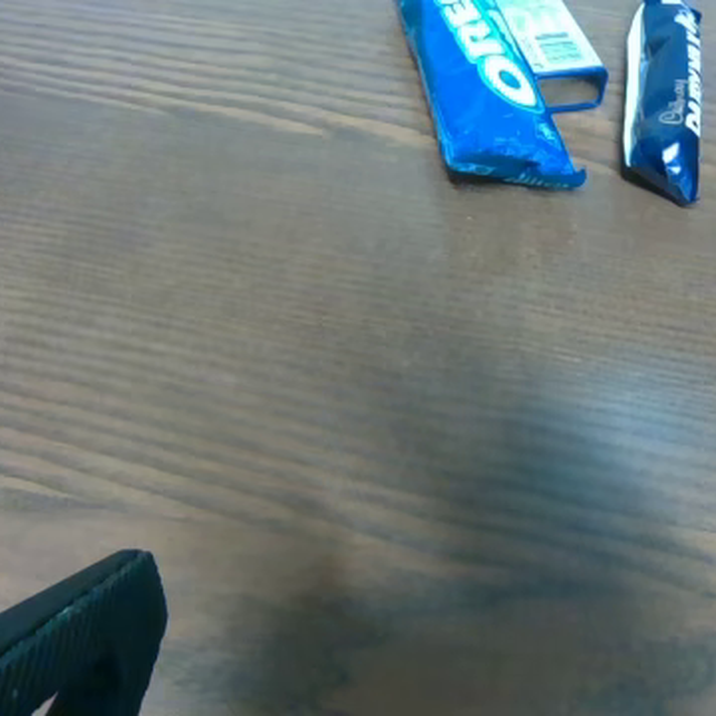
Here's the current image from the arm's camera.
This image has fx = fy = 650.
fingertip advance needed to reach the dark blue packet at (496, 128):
20 cm
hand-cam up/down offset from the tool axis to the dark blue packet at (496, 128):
4 cm up
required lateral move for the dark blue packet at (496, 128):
right
